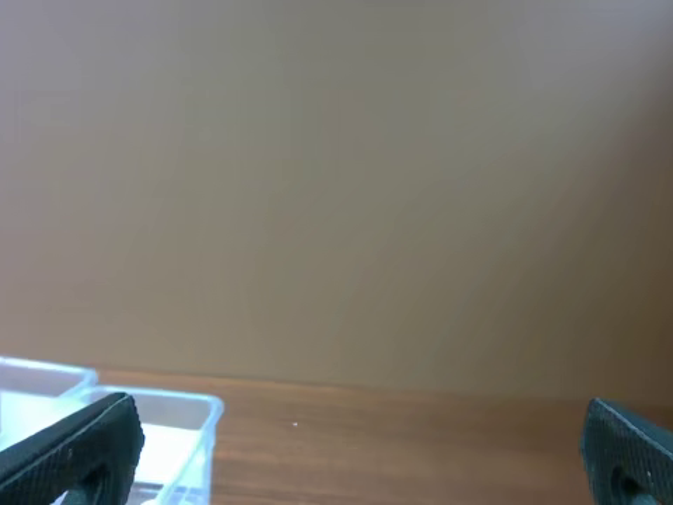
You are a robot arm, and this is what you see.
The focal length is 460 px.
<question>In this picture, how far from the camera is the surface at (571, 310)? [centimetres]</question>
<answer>60.7 cm</answer>
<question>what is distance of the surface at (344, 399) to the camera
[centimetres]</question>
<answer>61.4 cm</answer>
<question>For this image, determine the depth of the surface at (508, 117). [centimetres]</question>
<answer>55.8 cm</answer>
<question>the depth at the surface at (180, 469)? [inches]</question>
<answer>12.6 in</answer>
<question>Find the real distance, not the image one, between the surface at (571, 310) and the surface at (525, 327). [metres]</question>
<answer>0.067 m</answer>
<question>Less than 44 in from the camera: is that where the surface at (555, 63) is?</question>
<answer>yes</answer>
